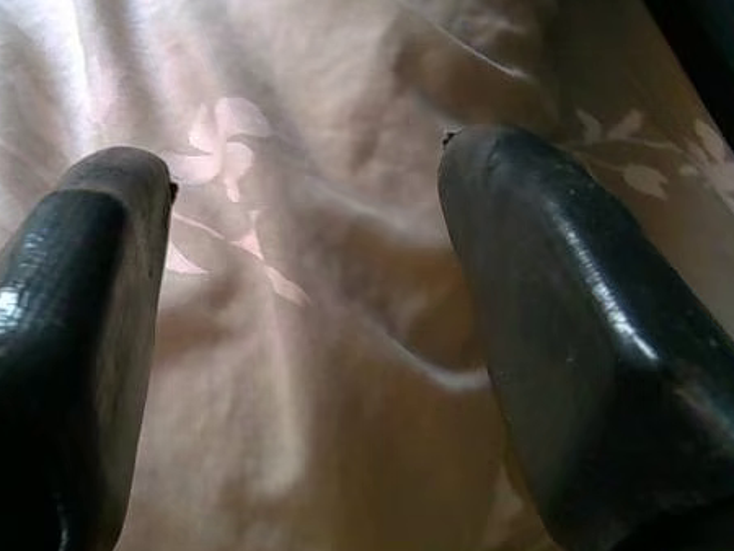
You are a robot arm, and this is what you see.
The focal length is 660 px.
Say the depth of the surface at [237, 383].
A. 23.7 cm
B. 13.0 cm
C. 43.1 cm
B
Tell me how far into the scene the surface at [480, 25] sits, measured from the camera.
A. 6.0 cm
B. 19.7 cm
C. 35.8 cm
D. 10.9 cm
B
Which of these two is further from the camera: the surface at [227, 395], the surface at [648, 2]?
A. the surface at [227, 395]
B. the surface at [648, 2]
B
